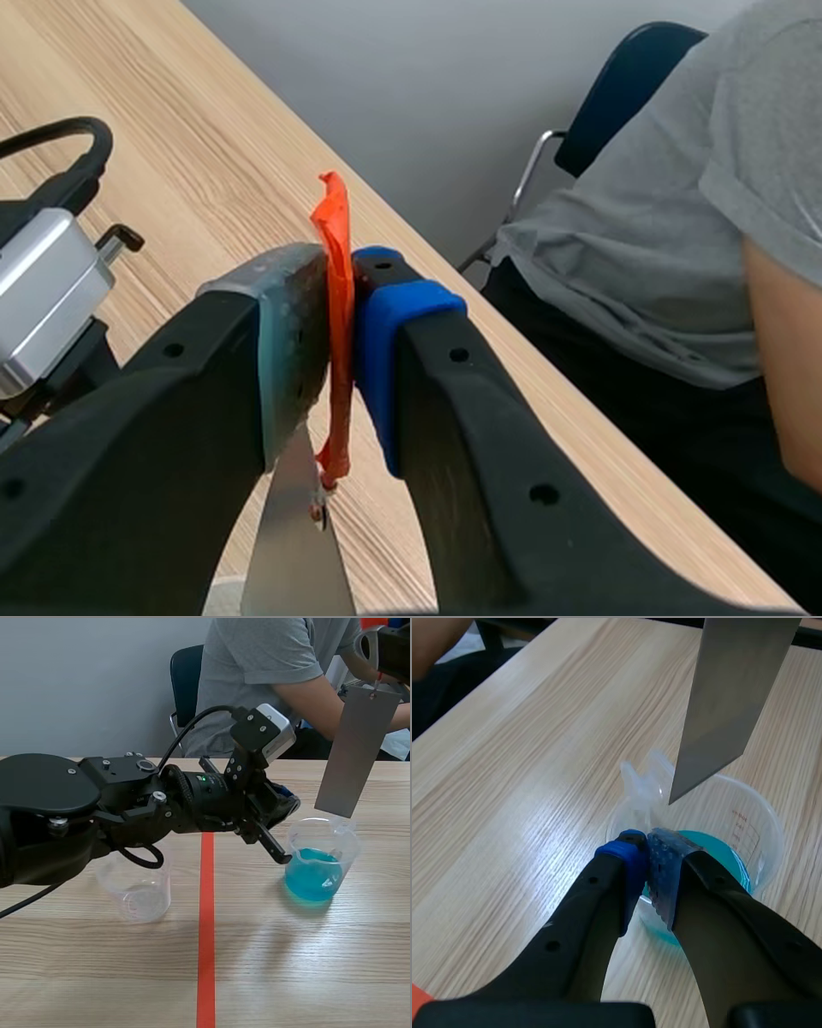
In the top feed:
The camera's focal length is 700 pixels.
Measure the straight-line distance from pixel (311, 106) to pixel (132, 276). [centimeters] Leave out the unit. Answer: 57
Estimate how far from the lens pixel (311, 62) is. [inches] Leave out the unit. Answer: 36
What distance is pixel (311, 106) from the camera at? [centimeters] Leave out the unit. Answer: 98
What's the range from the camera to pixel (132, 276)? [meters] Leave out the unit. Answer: 0.48
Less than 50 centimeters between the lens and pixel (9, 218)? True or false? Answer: True.
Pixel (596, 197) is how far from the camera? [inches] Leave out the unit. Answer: 31
